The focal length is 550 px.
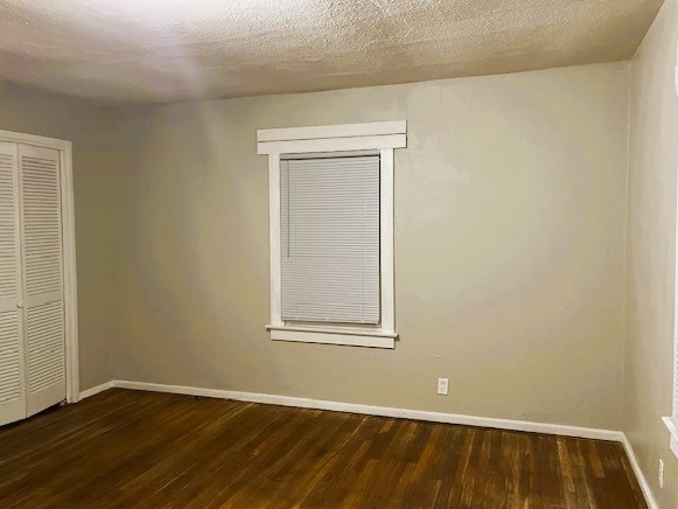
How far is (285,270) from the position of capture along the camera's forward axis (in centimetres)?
447

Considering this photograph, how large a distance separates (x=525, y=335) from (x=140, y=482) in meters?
2.66

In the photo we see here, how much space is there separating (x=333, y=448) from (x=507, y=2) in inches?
111

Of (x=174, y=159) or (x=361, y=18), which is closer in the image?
(x=361, y=18)

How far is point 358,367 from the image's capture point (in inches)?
169

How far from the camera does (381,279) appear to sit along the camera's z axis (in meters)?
4.18

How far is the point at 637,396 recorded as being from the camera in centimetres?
317

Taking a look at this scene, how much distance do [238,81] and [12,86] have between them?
1.68 metres

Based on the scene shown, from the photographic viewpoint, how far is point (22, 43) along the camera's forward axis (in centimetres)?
314

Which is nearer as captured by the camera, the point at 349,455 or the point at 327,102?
the point at 349,455

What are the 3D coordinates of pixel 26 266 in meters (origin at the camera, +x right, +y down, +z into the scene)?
(-2.39, 0.09, 4.19)

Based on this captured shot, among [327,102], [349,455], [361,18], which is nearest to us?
[361,18]

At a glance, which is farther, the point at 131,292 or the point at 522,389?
the point at 131,292

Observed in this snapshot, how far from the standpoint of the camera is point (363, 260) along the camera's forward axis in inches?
166

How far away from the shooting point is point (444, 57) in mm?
3427

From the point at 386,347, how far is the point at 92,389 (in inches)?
105

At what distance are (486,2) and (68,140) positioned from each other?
11.6 ft

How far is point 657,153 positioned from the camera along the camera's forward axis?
276 centimetres

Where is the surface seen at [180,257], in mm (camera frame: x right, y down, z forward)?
(-1388, 26, 4797)

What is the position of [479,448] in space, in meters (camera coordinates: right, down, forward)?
(0.92, 1.28, 3.60)

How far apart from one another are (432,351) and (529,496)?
131cm

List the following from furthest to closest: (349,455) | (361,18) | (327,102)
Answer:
(327,102)
(349,455)
(361,18)

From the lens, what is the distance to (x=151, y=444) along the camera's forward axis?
374 cm
